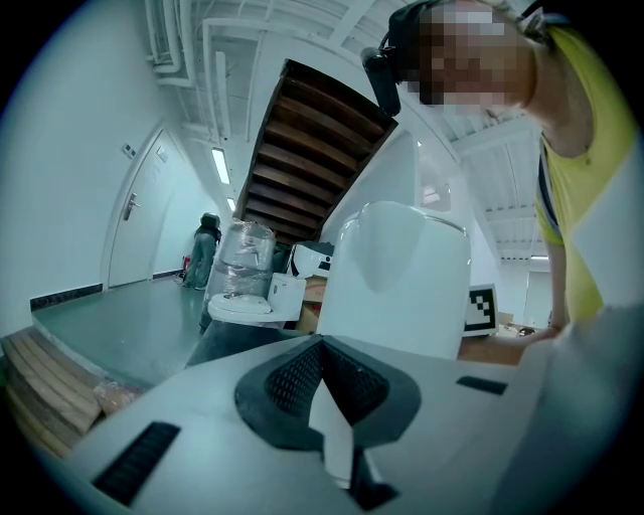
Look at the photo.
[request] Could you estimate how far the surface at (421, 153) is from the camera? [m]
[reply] It's 1.431 m away.
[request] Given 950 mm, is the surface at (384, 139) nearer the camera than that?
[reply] no
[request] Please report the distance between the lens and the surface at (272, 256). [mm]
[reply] Roughly 1544 mm from the viewpoint.
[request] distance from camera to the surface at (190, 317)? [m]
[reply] I'd say 1.462 m.
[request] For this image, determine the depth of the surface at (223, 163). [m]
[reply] It's about 2.255 m away.
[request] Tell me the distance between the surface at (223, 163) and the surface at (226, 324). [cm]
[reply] It comes to 310.3 cm.
